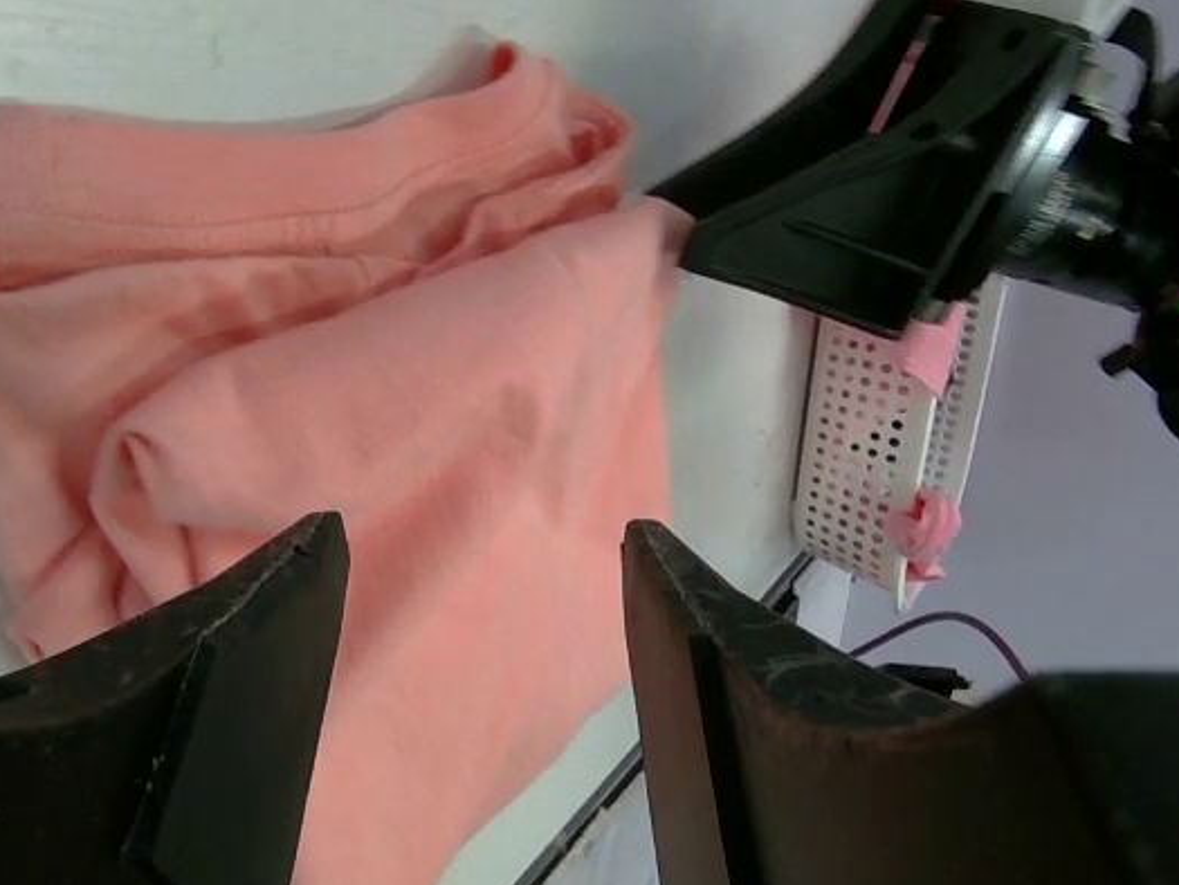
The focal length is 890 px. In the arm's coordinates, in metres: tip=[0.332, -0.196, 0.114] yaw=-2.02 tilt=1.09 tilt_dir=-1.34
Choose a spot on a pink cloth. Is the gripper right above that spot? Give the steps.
Pink cloth: at (194, 338)
Where the gripper would land: (276, 480)
Error right in the picture ≈ 0.006 m (measured in the arm's xy plane; from this camera angle, the point appears left of the landing spot)
Error up in the picture ≈ 0.025 m
Picture right, in the arm's axes = (cos(yaw), sin(yaw)) = (cos(-2.02), sin(-2.02)) = (-0.434, -0.901)
Picture up, in the arm's axes = (-sin(yaw), cos(yaw)) = (0.901, -0.434)
Move = error right × picture right + error up × picture up = 0.006 × (-0.434, -0.901) + 0.025 × (0.901, -0.434) = (0.020, -0.016) m
New position = tip + move = (0.332, -0.196) + (0.020, -0.016) = (0.352, -0.212) m
Distance to move = √(0.020² + (-0.016)²) = 0.026 m
Lined up (within 0.02 m)? 0.026 ≥ 0.02, so no
